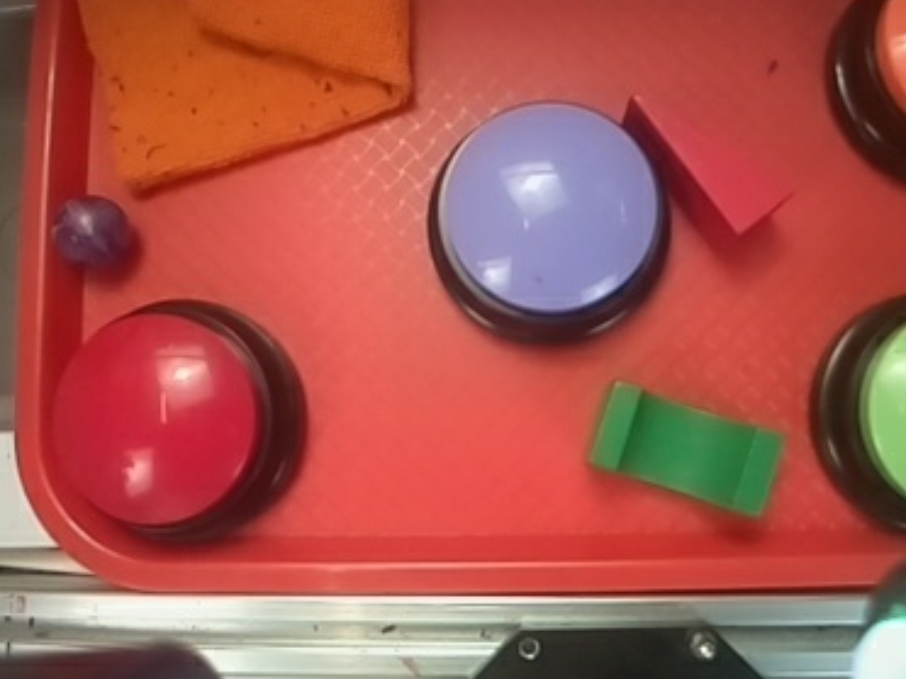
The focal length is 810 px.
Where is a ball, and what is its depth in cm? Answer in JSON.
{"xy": [96, 234], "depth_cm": 27.5}
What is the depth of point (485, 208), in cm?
26.5
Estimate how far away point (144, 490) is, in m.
0.26
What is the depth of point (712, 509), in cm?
28.8
